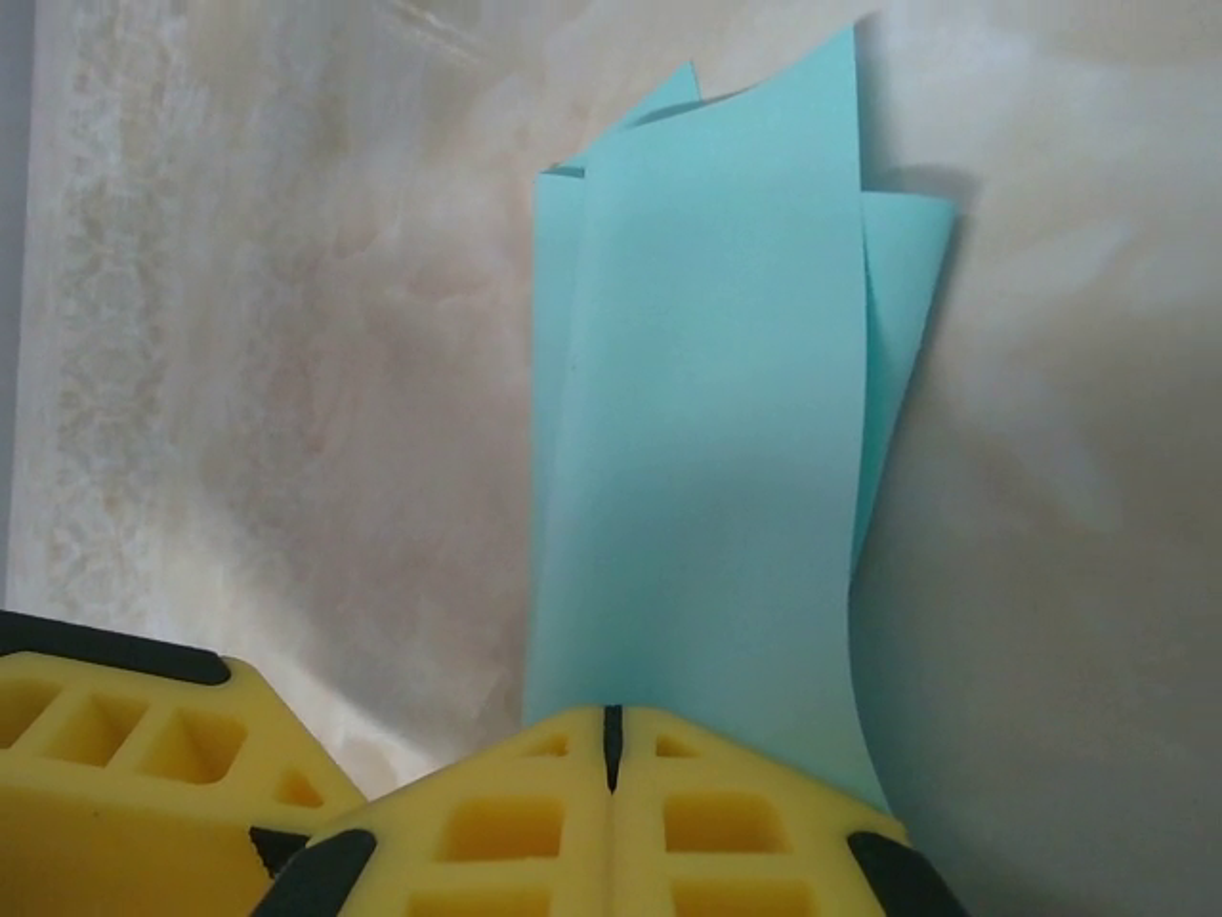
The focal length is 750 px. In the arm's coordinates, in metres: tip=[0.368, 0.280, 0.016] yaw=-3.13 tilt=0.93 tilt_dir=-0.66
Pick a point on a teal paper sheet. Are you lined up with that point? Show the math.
Teal paper sheet: at (715, 335)
Going straight down, the gripper lands at: (651, 740)
Gap right in the image ≈ 0.015 m
Gap up in the image ≈ 0.051 m
Image right, in the arm's axes = (cos(yaw), sin(yaw)) = (cos(-3.13), sin(-3.13)) = (-1.000, -0.012)
Image up, in the arm's axes = (-sin(yaw), cos(yaw)) = (0.012, -1.000)
Move = gap right × image right + gap up × image up = 0.015 × (-1.000, -0.012) + 0.051 × (0.012, -1.000) = (-0.014, -0.051) m
Goal = tip + move = (0.368, 0.280) + (-0.014, -0.051) = (0.354, 0.229) m
Length of the move = √((-0.014)² + (-0.051)²) = 0.053 m
Lined up (within 0.02 m)? 0.053 ≥ 0.02, so no
